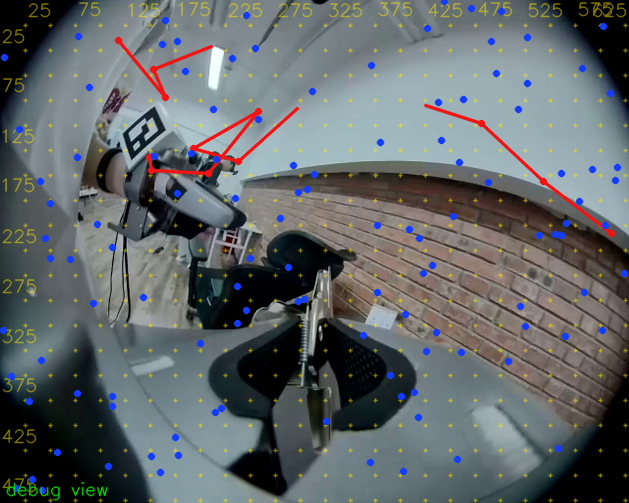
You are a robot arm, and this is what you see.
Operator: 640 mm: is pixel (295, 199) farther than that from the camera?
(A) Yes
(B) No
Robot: A
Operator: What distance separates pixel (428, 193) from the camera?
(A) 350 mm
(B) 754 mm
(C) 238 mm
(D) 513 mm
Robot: D
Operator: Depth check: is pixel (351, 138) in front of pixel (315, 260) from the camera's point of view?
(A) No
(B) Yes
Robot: A
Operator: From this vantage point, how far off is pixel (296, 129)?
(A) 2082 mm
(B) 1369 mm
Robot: B
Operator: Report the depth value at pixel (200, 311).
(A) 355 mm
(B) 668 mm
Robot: B
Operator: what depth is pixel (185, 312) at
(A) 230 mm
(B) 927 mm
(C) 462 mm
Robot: B
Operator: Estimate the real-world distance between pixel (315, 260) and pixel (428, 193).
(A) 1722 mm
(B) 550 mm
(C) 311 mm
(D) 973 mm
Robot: B
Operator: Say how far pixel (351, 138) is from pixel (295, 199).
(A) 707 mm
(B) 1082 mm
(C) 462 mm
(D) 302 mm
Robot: A
